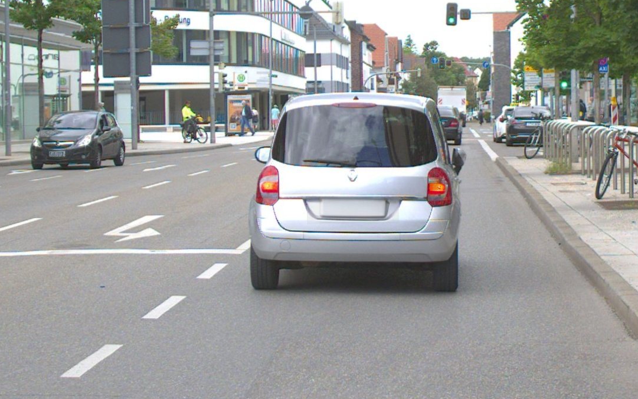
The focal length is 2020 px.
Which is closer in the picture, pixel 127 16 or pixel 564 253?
pixel 564 253

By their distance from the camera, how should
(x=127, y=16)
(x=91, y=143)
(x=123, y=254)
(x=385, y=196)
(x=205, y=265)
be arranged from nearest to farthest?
(x=385, y=196), (x=205, y=265), (x=123, y=254), (x=91, y=143), (x=127, y=16)

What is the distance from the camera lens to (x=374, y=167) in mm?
15178

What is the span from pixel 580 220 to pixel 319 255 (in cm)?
802

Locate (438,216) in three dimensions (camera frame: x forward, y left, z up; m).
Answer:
(15.11, -0.90, -0.13)

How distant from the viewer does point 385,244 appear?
15066 millimetres

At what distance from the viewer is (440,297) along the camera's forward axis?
1524 cm

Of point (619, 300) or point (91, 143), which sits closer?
point (619, 300)

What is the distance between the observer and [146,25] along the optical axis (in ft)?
231

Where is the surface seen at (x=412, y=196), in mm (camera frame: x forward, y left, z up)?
(15077, -695, 19)

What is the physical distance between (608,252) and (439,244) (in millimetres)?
3429

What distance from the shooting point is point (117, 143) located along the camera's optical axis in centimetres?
5039

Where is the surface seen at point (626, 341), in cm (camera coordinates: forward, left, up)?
(1265, -192, -88)

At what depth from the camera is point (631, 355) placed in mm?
11943

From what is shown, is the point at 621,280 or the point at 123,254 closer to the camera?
the point at 621,280

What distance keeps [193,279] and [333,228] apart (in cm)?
177

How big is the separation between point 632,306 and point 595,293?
1.15 m

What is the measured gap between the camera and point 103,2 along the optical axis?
64458 mm

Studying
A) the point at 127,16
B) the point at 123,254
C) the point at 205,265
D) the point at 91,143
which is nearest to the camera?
the point at 205,265

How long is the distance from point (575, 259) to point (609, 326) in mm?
5437

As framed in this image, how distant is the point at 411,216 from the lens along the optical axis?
1507 centimetres

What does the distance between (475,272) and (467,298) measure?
2.29m

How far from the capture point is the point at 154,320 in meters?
13.6
